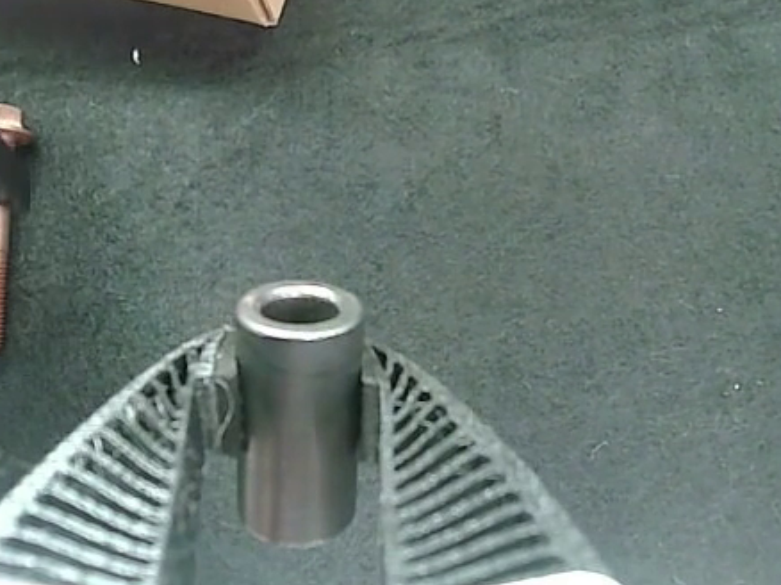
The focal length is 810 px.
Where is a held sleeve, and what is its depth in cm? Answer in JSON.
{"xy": [298, 444], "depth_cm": 12.4}
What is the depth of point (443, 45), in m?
0.250
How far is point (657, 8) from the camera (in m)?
0.241
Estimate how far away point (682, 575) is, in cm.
20.1
